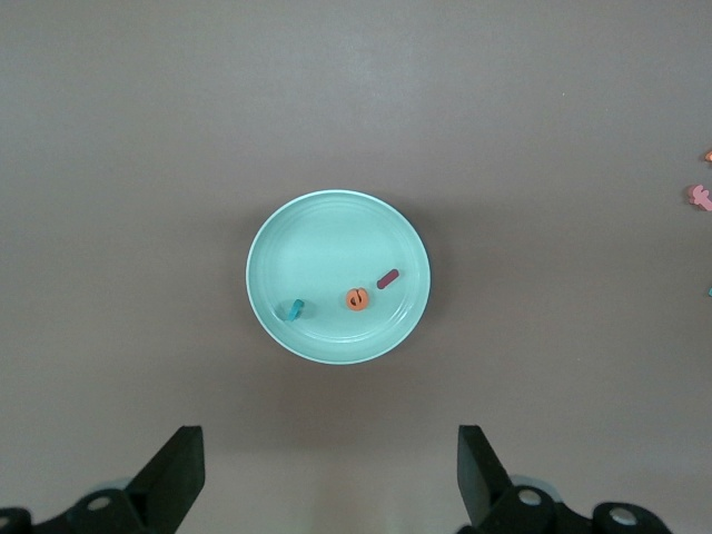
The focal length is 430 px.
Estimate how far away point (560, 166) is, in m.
0.452
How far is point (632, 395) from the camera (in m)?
0.536
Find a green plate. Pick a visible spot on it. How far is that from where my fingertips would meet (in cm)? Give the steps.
Where the fingertips would meet: pixel (332, 434), depth: about 16.4 cm
Green plate: pixel (329, 244), depth: about 47.3 cm
Ahead = object depth - fingertip depth = 47.3 - 16.4 = 30.9 cm
Right of the fingertips: about -2.2 cm
Down from the fingertips: about -9.3 cm
Straight-line distance = sqrt(ahead^2 + right^2 + down^2) = sqrt(30.9^2 + (-2.2)^2 + (-9.3)^2) = 32.3 cm
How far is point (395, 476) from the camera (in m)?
0.573
